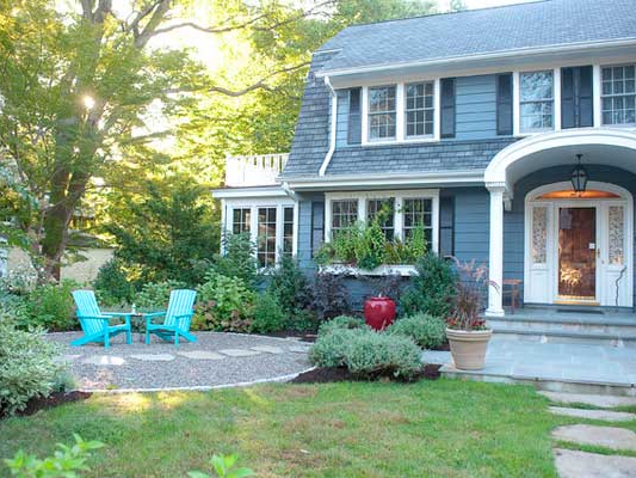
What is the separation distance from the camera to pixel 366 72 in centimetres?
1145

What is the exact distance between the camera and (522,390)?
18.9ft

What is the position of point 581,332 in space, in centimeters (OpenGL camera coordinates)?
(419, -149, -882)

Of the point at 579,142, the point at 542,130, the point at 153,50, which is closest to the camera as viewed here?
the point at 579,142

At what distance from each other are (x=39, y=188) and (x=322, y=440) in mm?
10417

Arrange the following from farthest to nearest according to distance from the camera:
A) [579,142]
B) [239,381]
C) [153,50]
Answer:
[153,50], [579,142], [239,381]

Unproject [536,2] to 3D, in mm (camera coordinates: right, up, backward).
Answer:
(5243, 5658, -13344)

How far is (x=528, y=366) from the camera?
265 inches

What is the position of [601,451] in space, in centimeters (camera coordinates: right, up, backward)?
(198, -148, -386)

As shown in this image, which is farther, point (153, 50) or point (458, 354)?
point (153, 50)

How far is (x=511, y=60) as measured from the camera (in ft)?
34.4

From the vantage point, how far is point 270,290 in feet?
35.8

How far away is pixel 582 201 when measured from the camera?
417 inches

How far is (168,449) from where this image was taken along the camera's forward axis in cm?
376

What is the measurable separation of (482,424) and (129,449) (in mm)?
2670

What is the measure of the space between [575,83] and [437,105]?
2.57m

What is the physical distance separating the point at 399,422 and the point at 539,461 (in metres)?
1.16

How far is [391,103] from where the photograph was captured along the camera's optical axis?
11763 millimetres

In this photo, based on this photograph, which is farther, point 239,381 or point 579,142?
point 579,142

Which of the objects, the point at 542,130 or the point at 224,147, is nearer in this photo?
the point at 542,130

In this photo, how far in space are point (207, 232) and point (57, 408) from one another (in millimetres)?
8773

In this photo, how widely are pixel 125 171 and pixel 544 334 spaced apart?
1099 centimetres

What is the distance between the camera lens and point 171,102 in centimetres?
1423
